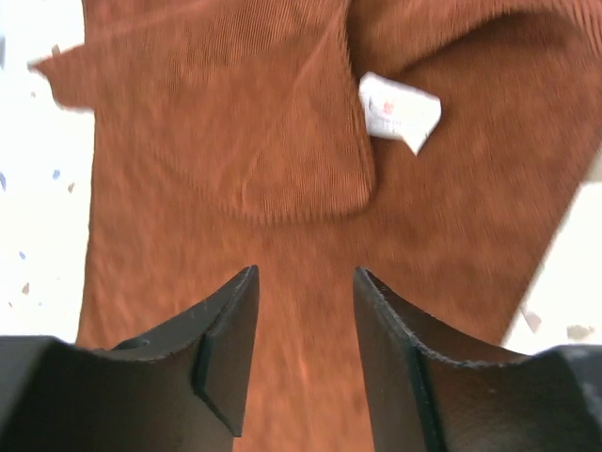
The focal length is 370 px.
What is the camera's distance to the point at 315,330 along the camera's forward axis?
218 mm

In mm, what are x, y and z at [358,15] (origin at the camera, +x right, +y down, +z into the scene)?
(20, -85, 145)

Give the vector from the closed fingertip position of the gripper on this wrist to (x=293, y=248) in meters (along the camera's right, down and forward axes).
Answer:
(-0.007, -0.009, 0.063)

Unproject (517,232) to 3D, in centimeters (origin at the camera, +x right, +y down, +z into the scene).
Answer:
(9.1, 0.0, 16.0)

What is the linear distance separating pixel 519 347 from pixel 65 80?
1.067 feet

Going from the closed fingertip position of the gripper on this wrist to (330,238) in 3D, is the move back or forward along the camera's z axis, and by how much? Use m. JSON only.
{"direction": "forward", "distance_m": 0.052}

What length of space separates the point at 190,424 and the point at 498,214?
14.8cm

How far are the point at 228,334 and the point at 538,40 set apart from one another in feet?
0.501

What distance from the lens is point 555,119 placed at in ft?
0.477

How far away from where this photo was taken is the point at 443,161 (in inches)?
6.61

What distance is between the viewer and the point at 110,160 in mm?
273

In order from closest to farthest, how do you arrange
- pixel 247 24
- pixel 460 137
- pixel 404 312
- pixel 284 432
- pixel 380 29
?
pixel 404 312 → pixel 380 29 → pixel 460 137 → pixel 247 24 → pixel 284 432

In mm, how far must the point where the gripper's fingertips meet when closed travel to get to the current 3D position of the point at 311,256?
60

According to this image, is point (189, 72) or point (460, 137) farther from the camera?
point (189, 72)

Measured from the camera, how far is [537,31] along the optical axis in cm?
13.7

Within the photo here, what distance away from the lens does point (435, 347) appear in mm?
71

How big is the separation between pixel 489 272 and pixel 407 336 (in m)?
0.109

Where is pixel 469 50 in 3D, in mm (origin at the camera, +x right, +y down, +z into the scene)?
(65, -73, 148)

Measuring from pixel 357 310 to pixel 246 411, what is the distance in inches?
6.77

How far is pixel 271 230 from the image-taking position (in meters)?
0.216

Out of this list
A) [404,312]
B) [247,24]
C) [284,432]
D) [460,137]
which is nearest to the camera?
[404,312]

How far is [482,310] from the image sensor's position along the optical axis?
0.571 ft

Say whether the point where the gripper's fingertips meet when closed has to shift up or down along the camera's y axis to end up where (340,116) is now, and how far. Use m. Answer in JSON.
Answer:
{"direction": "up", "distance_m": 0.070}

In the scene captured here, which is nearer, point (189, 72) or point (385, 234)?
point (385, 234)

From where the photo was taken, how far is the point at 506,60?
0.475 ft

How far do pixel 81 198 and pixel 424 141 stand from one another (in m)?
0.272

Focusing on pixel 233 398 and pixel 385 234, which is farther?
pixel 385 234
